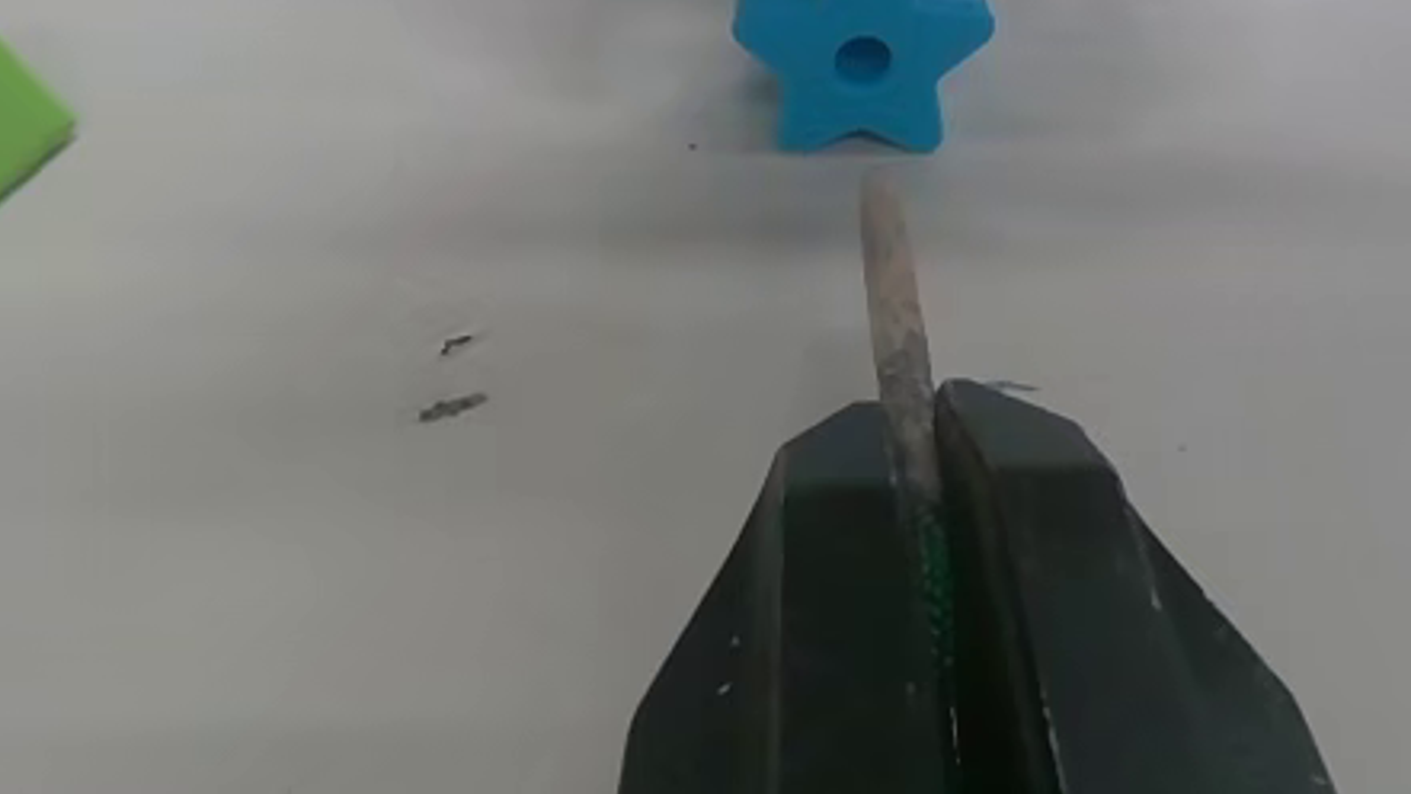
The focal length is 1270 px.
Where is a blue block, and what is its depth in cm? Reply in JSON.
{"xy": [862, 4], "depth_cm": 15.8}
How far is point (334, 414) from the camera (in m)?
0.138
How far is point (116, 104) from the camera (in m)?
0.185
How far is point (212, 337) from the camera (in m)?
0.148
